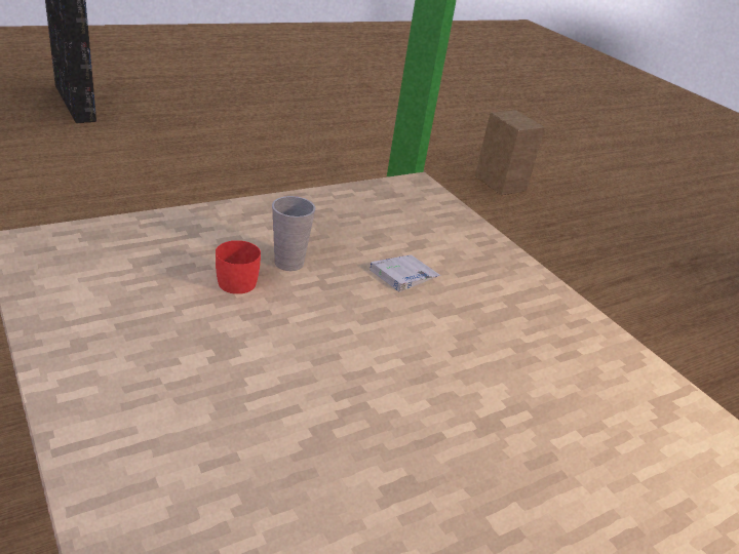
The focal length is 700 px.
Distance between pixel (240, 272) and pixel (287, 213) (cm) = 14.8
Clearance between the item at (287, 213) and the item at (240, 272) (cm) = 4.1
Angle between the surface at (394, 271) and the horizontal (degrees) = 9
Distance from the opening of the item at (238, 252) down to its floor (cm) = 5.0
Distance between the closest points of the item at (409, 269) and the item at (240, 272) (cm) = 19.2
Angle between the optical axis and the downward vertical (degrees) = 56
